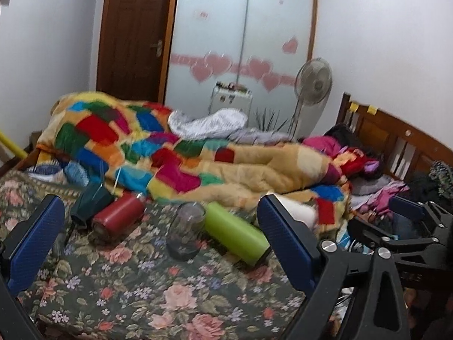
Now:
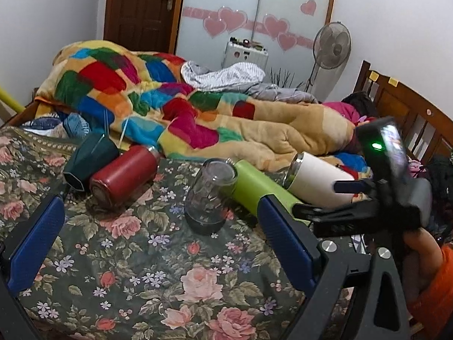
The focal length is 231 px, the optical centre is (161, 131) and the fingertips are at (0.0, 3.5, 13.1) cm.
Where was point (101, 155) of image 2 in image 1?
[99, 200]
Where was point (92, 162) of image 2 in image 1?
[93, 206]
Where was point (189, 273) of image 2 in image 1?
[170, 289]
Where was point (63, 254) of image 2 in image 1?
[71, 275]
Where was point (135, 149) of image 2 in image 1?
[127, 195]
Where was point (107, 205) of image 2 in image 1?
[105, 238]
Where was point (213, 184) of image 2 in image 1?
[187, 222]
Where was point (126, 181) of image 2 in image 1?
[120, 220]
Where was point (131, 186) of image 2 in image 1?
[124, 224]
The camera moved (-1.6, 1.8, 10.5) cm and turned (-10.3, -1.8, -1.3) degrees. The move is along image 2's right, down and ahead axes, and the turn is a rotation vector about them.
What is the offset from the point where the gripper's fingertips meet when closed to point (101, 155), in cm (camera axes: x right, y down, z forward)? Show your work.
Match in image 1: (99, 200)
Lens distortion: small
With the camera's turn undone = (99, 200) rotated by (10.3, 1.8, 1.3) degrees = (108, 155)
Disparity in x = 108 - 101 = 7 px, too small to triangulate
Depth ≈ 35.3 cm
Right of the camera ≈ -9.4 cm
Down from the camera ≈ 3.8 cm
Offset = (right, down, depth) - fingertips = (-9.4, 3.8, 35.3) - (0.0, 3.5, 13.1) = (-9.4, 0.3, 22.2) cm
Between the fingers? no
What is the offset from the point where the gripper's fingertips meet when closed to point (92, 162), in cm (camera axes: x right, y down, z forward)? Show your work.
Match in image 1: (93, 206)
Lens distortion: too large to triangulate
Depth ≈ 34.2 cm
Right of the camera ≈ -10.5 cm
Down from the camera ≈ 4.8 cm
Offset = (right, down, depth) - fingertips = (-10.5, 4.8, 34.2) - (0.0, 3.5, 13.1) = (-10.5, 1.3, 21.1) cm
Between the fingers? no
